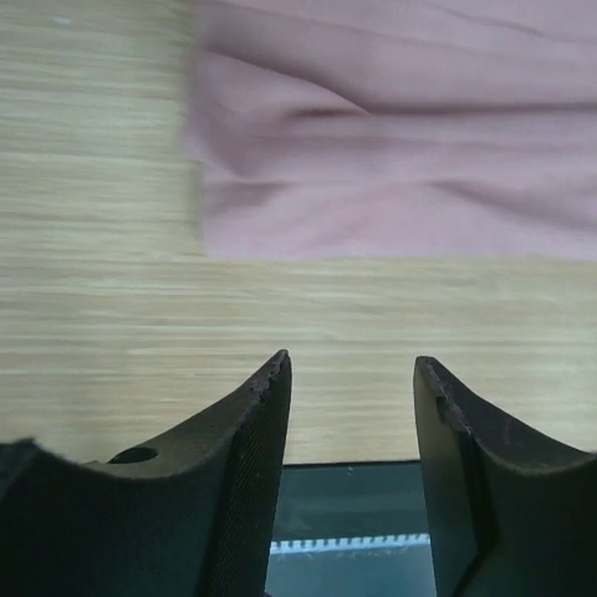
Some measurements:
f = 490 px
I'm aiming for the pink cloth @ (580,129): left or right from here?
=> right
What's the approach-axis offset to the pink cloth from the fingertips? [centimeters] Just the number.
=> 14.3
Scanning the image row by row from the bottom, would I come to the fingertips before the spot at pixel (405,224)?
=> yes
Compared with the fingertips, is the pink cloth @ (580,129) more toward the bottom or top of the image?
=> top
